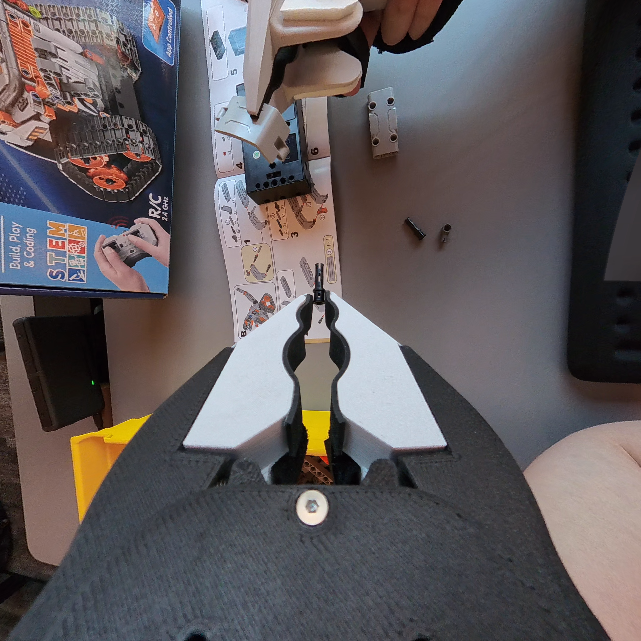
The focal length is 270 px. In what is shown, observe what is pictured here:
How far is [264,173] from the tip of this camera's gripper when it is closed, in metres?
0.158

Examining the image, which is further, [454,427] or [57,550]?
[57,550]

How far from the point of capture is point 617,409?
23.2 cm

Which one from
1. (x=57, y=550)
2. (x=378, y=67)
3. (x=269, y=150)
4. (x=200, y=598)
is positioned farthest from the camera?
(x=57, y=550)

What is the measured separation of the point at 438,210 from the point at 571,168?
0.106 metres

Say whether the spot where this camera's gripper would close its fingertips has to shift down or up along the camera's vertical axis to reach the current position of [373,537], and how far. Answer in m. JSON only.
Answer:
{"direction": "down", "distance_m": 0.052}

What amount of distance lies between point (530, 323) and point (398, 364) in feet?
0.734

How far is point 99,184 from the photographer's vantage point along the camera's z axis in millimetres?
231

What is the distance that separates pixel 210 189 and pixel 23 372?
0.373m

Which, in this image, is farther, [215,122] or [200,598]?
[215,122]

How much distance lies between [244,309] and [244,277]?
34 millimetres

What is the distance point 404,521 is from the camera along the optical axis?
4.8cm

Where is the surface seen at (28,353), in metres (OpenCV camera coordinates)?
(-0.317, 0.035, 0.293)

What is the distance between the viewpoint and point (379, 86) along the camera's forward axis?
25.1 cm

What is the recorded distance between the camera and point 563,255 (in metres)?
0.231

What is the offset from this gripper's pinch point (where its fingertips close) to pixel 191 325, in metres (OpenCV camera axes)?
(-0.151, 0.020, 0.162)

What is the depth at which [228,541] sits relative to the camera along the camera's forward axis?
1.81 inches

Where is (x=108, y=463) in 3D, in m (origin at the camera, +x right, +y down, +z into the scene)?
(-0.203, 0.136, 0.257)

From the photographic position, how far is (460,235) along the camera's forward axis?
247 mm

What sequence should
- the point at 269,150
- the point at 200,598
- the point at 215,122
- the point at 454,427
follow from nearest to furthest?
the point at 200,598, the point at 454,427, the point at 269,150, the point at 215,122

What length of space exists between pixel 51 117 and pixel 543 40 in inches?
15.56

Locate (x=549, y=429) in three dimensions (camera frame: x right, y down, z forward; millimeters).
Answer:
(208, 99, 244)

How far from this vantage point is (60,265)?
0.221 metres

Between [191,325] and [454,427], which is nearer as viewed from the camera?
[454,427]

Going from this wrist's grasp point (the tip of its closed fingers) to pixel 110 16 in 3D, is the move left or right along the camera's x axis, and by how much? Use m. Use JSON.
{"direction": "left", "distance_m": 0.170}

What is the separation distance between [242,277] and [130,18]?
232 millimetres

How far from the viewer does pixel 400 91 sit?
247mm
